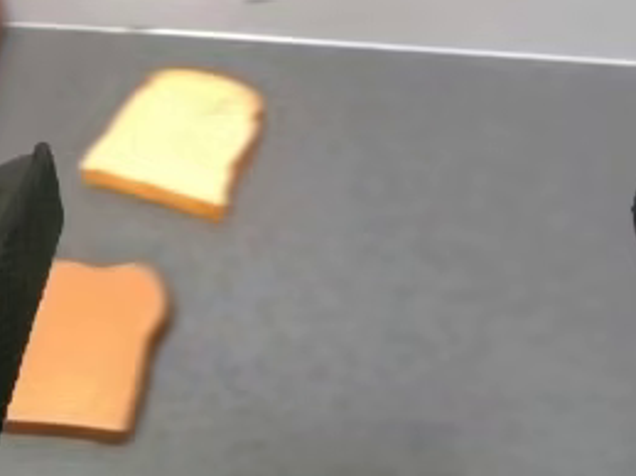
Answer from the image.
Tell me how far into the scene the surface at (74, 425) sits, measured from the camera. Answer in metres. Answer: 0.447
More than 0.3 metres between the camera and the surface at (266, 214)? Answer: Yes.
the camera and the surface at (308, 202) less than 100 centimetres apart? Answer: Yes.
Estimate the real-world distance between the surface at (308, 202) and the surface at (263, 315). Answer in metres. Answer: 0.104
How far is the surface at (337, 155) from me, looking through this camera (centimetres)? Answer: 62.4
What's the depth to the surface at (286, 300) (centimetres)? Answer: 53.7
